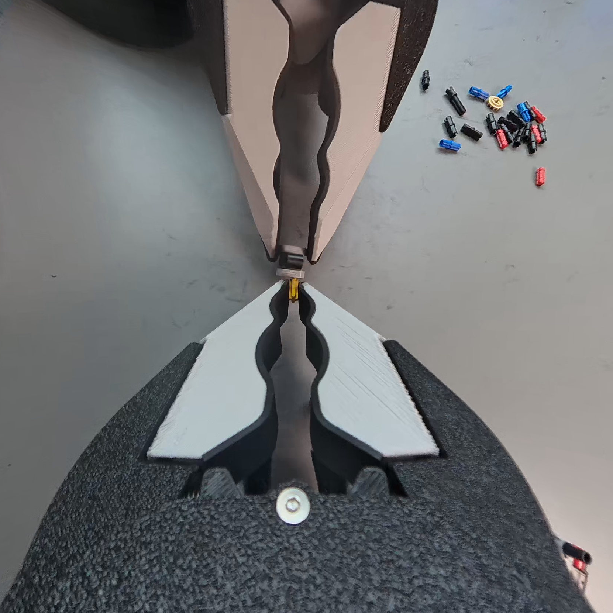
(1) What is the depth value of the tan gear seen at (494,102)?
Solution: 9.7 inches
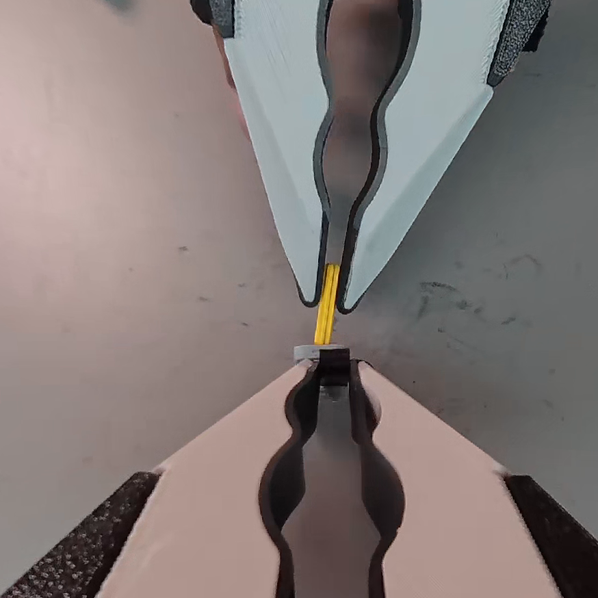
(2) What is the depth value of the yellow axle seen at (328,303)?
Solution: 6.3 inches
